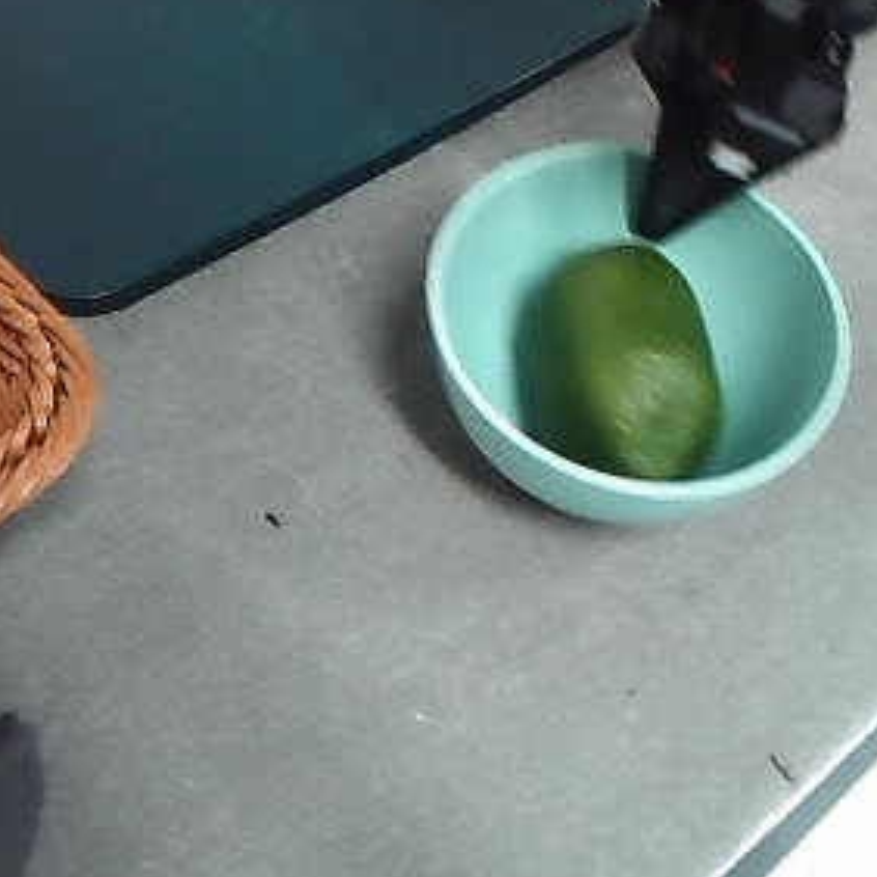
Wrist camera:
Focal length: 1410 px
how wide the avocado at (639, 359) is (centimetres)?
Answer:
Somewhere near 5.6 cm.
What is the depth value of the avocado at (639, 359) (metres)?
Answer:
Around 0.398 m.
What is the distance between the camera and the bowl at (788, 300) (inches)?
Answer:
Somewhere near 17.0 in.
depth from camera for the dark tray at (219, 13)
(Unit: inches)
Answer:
Close to 20.0 in.
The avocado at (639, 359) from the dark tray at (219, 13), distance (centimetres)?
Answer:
Roughly 22.1 cm.
